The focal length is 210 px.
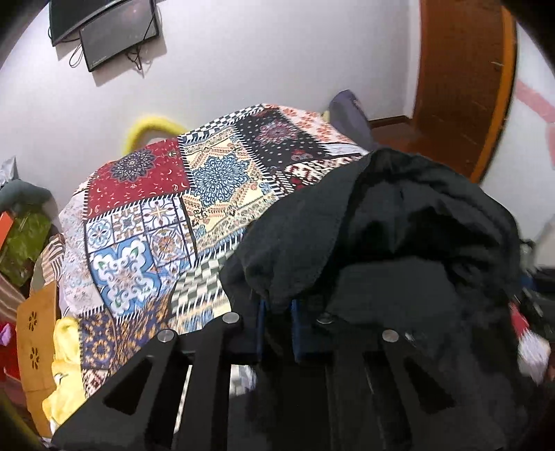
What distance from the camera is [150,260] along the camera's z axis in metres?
0.320

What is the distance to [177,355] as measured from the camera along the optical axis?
0.198 feet

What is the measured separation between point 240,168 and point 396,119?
191.2 cm

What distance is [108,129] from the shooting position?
0.794 metres

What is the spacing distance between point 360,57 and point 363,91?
0.957ft

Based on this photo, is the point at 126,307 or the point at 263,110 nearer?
the point at 126,307

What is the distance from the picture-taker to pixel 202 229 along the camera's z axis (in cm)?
37.1

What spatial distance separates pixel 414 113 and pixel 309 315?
214.4cm

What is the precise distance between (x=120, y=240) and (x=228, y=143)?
0.319 meters

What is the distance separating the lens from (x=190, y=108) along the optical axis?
38.26 inches

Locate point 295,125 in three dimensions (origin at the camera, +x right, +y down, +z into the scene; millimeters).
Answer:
(44, -254, 493)

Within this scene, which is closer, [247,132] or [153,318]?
[153,318]

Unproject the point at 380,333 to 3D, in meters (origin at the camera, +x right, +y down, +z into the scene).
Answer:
(0.039, 0.041, 0.066)

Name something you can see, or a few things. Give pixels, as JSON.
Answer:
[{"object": "mounted screen", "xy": [118, 38]}, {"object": "black hooded jacket", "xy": [399, 236]}]

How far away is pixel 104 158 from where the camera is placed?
88.6 centimetres

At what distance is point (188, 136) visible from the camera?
0.477m

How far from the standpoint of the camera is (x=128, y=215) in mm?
330

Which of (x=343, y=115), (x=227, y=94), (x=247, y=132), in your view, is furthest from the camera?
(x=343, y=115)
